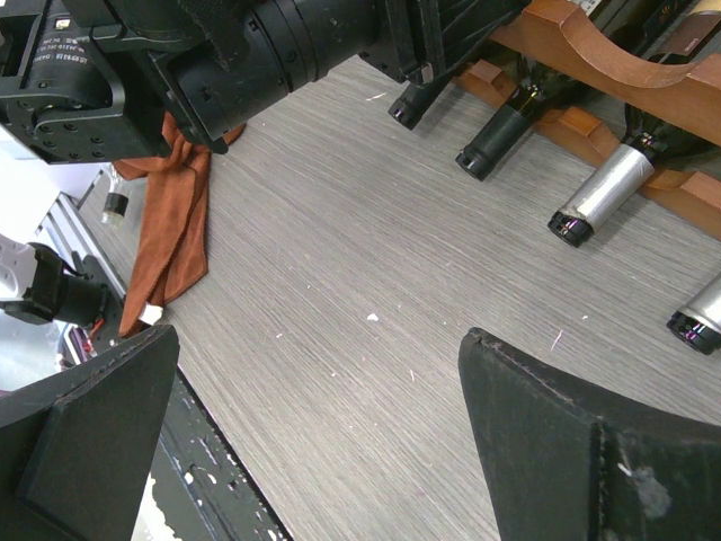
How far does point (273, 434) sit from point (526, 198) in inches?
12.15

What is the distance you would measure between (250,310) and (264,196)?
0.137 metres

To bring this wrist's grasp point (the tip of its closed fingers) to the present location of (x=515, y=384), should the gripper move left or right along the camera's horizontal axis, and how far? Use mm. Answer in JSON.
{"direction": "right", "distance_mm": 47}

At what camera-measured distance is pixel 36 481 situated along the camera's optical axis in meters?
0.074

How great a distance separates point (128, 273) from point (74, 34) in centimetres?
49.4

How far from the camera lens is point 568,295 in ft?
1.199

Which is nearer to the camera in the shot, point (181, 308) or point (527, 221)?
point (527, 221)

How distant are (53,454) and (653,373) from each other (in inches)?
13.60

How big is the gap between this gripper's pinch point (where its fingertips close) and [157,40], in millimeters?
140

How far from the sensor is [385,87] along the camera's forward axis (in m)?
0.520

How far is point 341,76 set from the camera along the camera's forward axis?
0.561 m

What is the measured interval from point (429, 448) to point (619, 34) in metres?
0.319

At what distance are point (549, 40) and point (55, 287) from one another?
58.6 centimetres

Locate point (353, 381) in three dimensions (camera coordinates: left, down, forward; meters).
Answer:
(0.007, 0.098, 0.431)

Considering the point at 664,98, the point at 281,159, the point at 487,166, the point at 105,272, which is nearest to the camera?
the point at 664,98

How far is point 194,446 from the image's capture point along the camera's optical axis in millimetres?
498

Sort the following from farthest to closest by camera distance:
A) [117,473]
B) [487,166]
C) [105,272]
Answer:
[105,272] → [487,166] → [117,473]

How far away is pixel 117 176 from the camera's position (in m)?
0.688

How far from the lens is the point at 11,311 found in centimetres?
54.0

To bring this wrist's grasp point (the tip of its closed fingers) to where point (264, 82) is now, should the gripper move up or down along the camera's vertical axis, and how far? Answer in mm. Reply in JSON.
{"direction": "up", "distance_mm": 109}

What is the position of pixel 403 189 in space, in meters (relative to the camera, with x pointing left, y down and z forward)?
(-0.040, -0.076, 0.468)

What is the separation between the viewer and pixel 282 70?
0.230 metres

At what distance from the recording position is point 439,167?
456 millimetres

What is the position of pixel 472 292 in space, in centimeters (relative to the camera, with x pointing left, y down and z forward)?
(-9.0, 1.8, 40.2)

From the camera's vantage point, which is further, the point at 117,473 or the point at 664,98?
the point at 664,98

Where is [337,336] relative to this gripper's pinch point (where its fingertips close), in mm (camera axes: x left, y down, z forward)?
(8, 42, 306)

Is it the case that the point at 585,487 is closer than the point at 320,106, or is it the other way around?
the point at 585,487
